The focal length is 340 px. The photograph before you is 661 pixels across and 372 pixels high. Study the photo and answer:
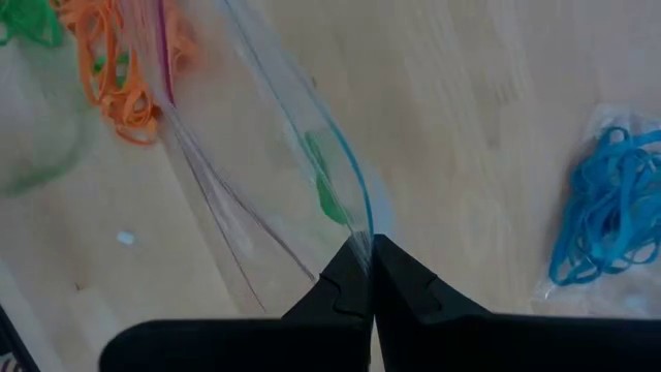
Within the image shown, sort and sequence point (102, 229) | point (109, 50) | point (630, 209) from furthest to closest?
1. point (102, 229)
2. point (109, 50)
3. point (630, 209)

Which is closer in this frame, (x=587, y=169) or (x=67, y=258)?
(x=587, y=169)

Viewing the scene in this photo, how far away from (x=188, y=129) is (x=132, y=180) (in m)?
0.074

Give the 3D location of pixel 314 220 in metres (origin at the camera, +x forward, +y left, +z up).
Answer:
(0.294, 0.017, -0.029)

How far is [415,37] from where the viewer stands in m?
0.253

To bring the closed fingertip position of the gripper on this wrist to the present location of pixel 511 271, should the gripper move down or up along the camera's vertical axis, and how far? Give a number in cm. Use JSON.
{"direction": "down", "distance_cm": 5.3}

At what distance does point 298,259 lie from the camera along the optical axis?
30.4cm

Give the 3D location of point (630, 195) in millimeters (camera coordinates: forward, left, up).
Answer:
(239, -213, -6)

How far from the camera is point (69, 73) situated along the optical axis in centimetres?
28.7

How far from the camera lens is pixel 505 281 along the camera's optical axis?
0.289 meters

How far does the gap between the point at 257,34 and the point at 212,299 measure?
242 millimetres

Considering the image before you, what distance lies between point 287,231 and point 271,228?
0.59 inches

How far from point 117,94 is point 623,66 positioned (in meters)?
0.391

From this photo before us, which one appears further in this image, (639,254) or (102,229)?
(102,229)

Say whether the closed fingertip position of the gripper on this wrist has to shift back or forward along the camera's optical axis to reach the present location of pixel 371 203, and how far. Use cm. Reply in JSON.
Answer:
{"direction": "forward", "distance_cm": 17.7}

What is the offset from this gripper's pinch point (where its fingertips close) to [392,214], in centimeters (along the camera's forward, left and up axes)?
(17.7, -4.0, -0.4)

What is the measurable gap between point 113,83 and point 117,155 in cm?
6.4

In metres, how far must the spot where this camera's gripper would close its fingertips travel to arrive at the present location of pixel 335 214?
0.183

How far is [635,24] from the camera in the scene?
0.236 meters

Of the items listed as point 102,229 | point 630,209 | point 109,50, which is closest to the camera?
point 630,209

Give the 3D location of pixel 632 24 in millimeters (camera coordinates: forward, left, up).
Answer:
(236, -212, 116)

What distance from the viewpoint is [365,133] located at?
0.273 meters

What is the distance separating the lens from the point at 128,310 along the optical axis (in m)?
0.336

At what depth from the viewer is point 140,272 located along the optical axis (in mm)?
324

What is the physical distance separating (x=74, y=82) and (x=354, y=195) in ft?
0.858

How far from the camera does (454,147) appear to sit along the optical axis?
0.268 m
